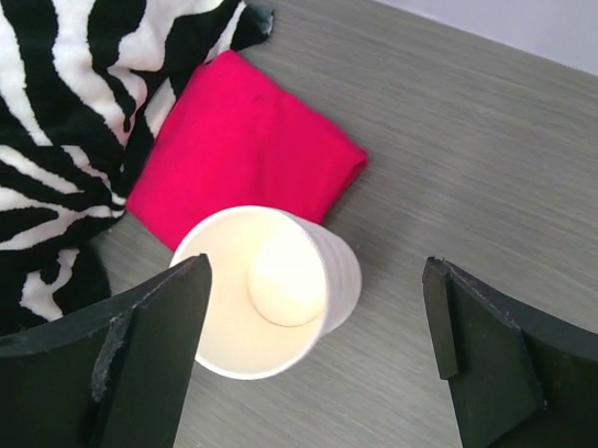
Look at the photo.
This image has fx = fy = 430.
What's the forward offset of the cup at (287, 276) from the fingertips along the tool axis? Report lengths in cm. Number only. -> 4.6
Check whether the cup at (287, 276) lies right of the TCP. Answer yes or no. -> No.
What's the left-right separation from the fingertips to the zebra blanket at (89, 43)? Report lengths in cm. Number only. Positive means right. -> -22.6
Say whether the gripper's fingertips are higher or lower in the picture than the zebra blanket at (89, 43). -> Lower.
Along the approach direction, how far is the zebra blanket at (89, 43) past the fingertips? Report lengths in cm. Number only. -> 31.1
